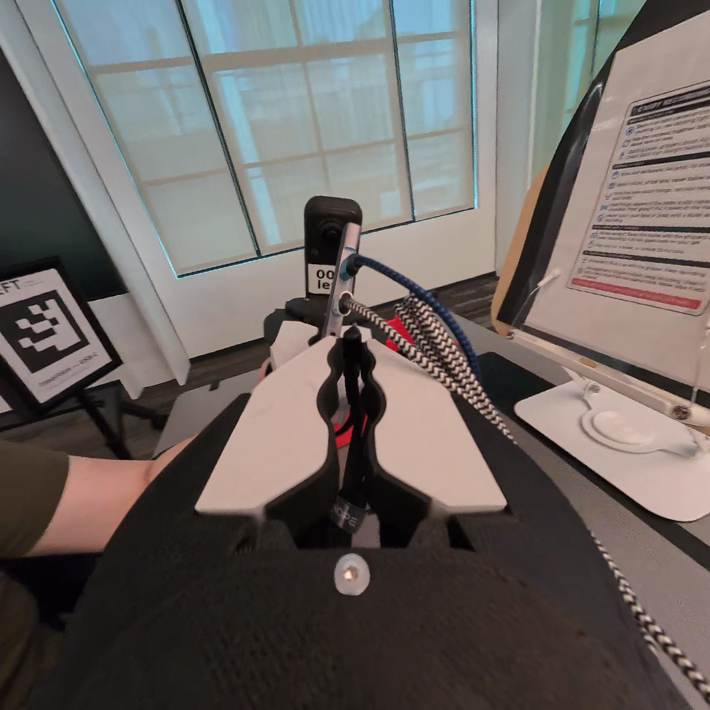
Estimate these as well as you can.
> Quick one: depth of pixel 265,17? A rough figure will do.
roughly 226 cm
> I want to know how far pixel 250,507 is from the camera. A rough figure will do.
roughly 6 cm
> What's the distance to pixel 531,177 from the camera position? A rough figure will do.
roughly 280 cm
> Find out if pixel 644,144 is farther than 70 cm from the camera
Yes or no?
no
